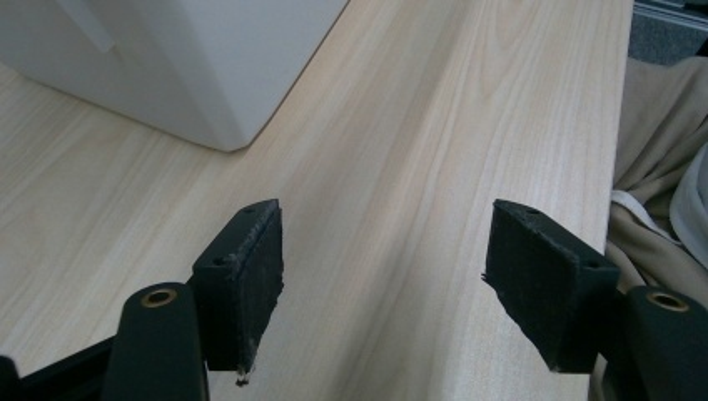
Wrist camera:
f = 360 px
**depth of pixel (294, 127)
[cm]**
It's about 18.8 centimeters away.

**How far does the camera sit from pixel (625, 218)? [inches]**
Roughly 10.4 inches.

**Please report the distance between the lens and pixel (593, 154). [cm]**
The camera is 18.2 centimeters from pixel (593, 154).

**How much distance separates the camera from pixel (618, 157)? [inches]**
It's 11.6 inches away.

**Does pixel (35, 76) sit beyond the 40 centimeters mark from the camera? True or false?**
false

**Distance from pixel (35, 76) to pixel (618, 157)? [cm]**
approx 39.5 centimeters

